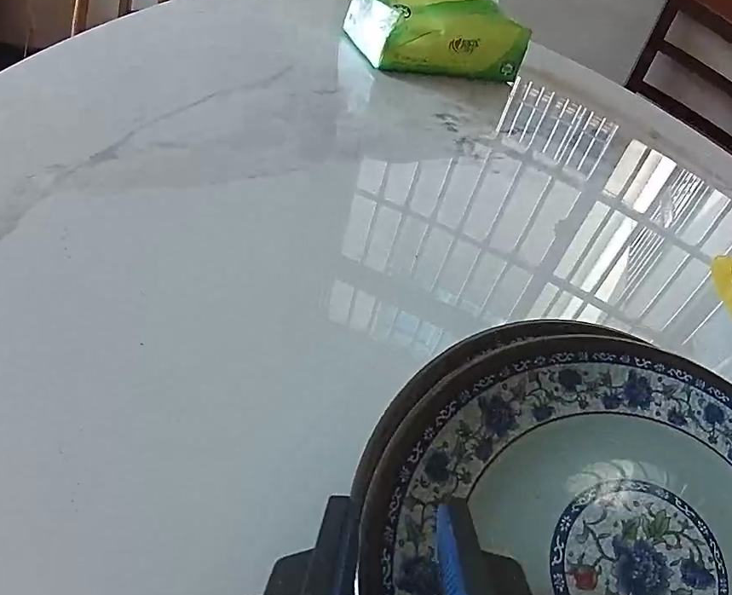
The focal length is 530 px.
Question: distance from camera to the surface at (417, 27)?
Answer: Maybe 14.5 in.

Question: How far into the scene is the surface at (140, 425), counting from the camera?
Answer: The surface at (140, 425) sits about 6.5 in away.

Question: What distance separates the surface at (93, 459) from the camera?
Answer: The depth is 6.0 in.

